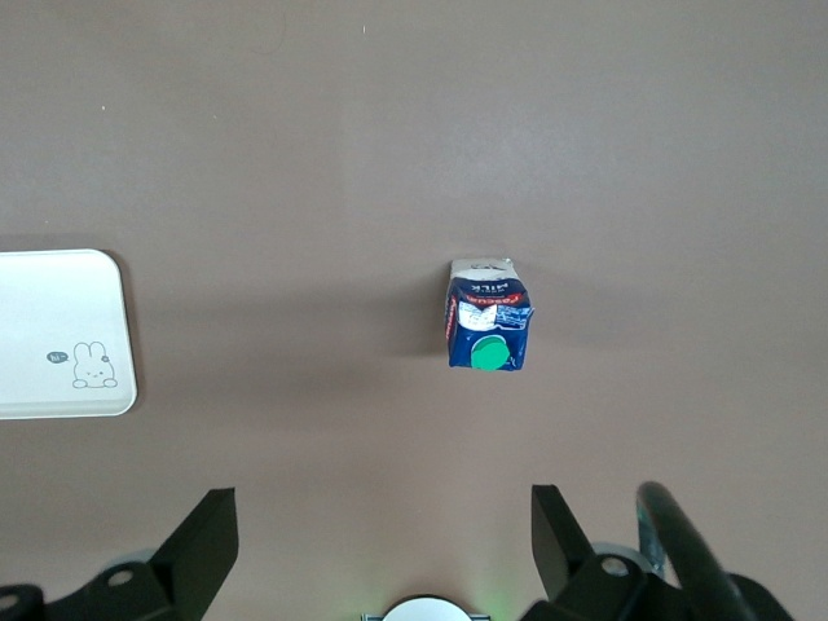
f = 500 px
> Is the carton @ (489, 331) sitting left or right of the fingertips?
right
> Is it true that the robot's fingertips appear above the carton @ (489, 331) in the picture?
no
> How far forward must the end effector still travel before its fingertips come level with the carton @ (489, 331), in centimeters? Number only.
27.7
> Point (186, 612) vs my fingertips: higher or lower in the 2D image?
lower
